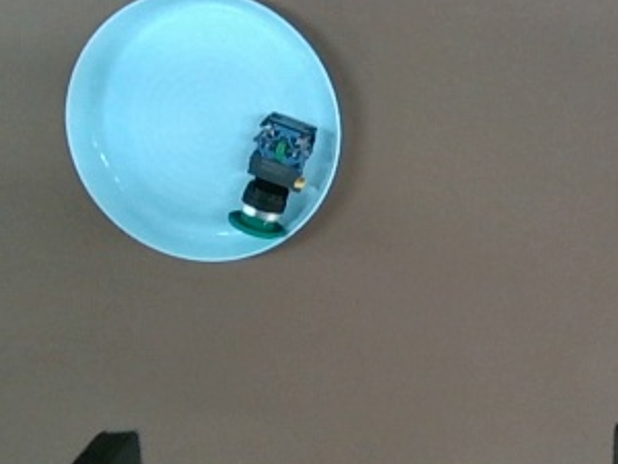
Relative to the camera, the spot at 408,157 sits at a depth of 54.0 centimetres.
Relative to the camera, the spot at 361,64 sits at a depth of 52.6 centimetres.
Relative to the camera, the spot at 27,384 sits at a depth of 65.5 centimetres.
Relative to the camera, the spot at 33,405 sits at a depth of 66.0 centimetres.
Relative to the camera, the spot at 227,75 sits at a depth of 54.4 centimetres.
